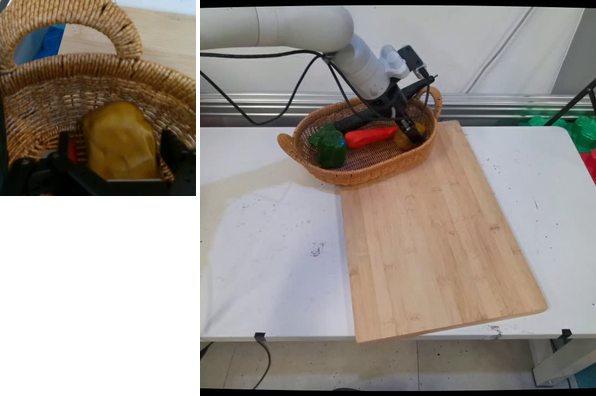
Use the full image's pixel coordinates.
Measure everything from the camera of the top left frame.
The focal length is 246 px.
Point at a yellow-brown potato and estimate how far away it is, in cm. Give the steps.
Pixel: (119, 140)
Opposite edges: (86, 147), (155, 137)
Span in pixels = √((155 − 86)² + (147 − 137)²) = 70 px
Real span ≈ 5.0 cm
Distance = focal length × real span ÷ span in pixels = 246 × 5.0 ÷ 70 = 17.6 cm
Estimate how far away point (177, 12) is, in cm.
28.0
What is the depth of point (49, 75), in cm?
19.3
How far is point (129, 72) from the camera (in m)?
0.179
